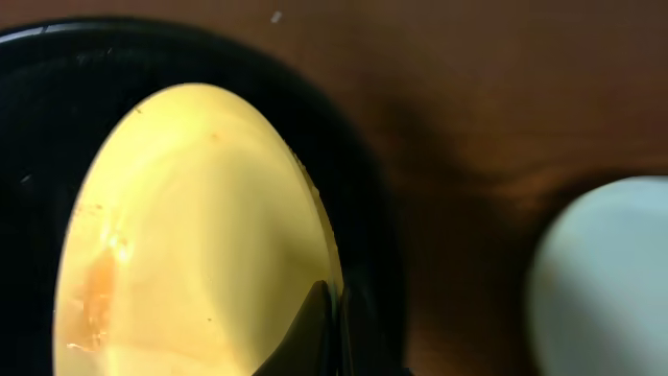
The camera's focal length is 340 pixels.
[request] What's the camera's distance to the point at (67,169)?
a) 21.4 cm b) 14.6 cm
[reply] a
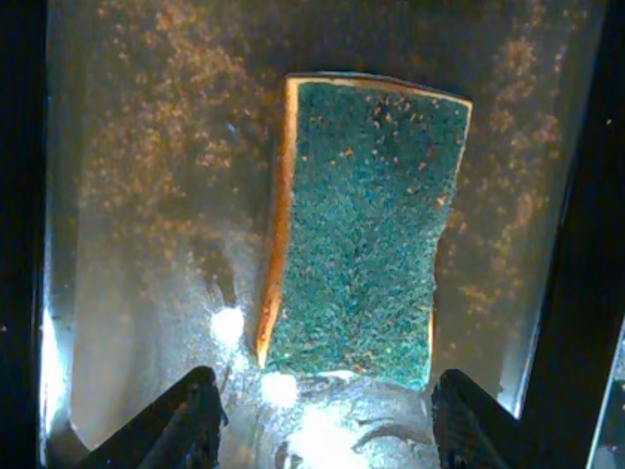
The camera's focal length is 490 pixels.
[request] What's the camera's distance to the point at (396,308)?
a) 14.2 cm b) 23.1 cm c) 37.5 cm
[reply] a
